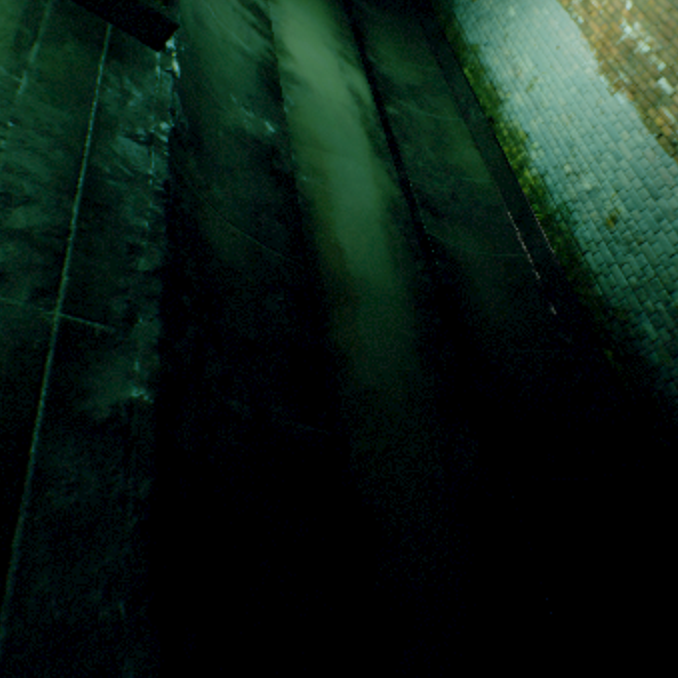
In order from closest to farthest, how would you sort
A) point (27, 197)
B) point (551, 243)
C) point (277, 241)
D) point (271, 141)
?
point (27, 197)
point (277, 241)
point (271, 141)
point (551, 243)

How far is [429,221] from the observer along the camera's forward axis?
6383 mm

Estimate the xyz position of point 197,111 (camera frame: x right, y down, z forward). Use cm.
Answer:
(-93, -154, 428)

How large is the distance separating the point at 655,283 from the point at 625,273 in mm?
347

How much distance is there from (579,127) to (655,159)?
1177 mm

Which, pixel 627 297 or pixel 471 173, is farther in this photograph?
pixel 471 173

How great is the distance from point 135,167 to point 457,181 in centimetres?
474

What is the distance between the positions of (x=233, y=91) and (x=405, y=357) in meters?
2.50

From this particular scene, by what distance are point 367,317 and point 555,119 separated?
4.11 meters

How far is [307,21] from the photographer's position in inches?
298

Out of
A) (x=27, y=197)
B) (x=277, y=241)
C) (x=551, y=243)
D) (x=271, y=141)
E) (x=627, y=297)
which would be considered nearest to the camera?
(x=27, y=197)

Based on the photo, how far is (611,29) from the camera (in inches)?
267

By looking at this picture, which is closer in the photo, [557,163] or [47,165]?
[47,165]

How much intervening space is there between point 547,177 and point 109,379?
5866mm

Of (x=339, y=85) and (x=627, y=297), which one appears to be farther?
(x=339, y=85)

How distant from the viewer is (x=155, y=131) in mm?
3595

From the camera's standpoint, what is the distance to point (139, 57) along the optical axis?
3868 mm

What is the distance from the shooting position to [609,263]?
20.2ft

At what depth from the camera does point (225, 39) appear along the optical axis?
539cm

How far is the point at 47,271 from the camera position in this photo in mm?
2697

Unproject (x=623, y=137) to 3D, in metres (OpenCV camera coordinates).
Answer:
(3.09, -2.19, 6.34)

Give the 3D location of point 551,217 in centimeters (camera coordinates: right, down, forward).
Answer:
(241, -139, 688)

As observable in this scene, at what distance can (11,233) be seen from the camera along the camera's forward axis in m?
2.68
